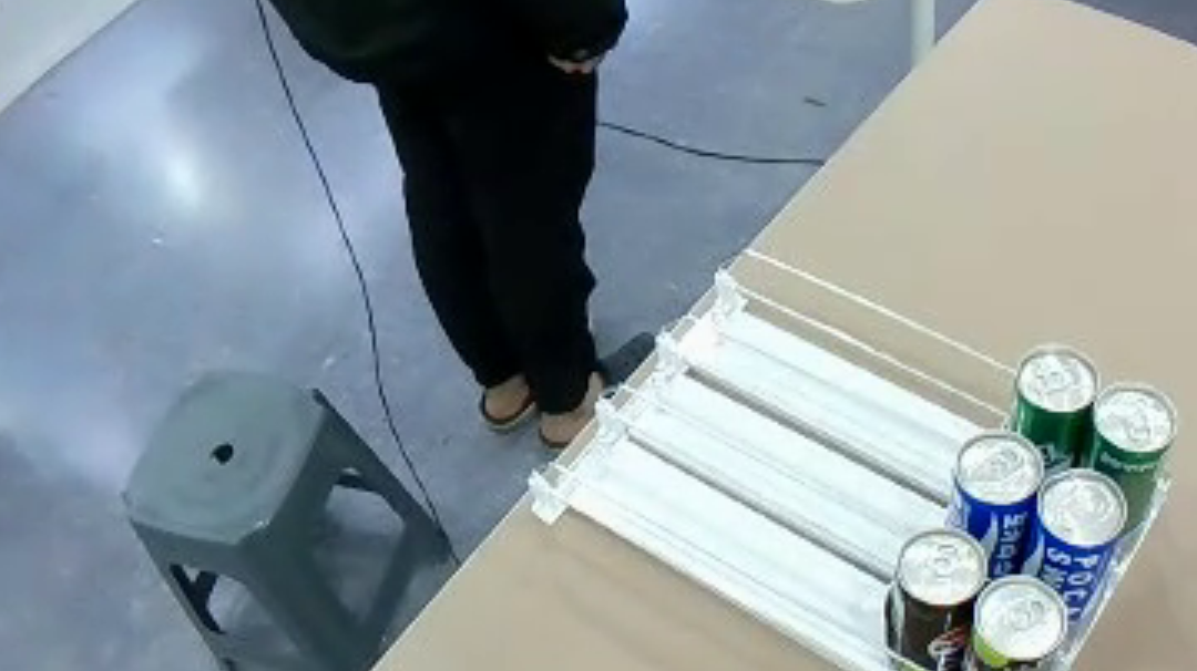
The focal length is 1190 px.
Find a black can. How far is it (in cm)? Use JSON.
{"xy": [942, 566], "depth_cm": 66.3}
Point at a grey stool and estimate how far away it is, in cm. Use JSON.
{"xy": [247, 456], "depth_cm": 150.5}
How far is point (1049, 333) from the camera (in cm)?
90.1
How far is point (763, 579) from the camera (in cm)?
80.6
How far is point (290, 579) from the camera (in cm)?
151.8
